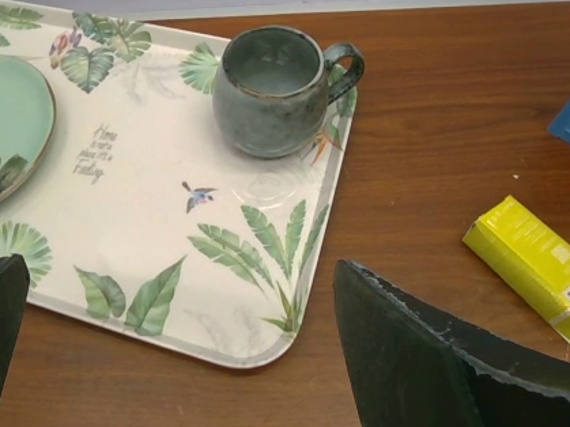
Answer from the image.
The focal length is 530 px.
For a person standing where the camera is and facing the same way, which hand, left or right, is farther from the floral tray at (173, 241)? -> right
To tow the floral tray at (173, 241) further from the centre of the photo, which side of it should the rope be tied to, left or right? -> left
